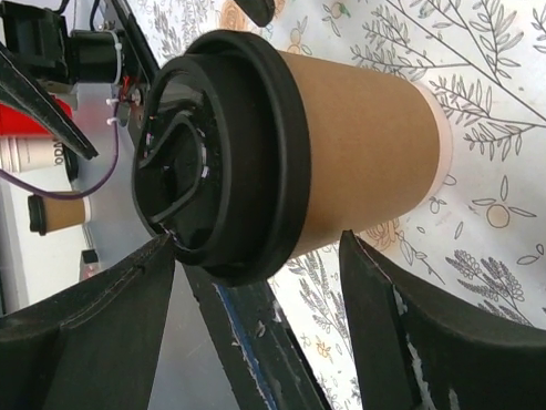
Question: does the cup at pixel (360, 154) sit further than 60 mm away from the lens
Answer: yes

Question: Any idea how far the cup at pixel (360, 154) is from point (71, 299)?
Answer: 96 mm

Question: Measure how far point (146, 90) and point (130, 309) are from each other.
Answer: 422 mm

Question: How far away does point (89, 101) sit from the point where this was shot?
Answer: 736 mm

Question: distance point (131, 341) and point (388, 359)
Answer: 58 mm

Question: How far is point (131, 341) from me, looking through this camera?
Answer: 100 mm

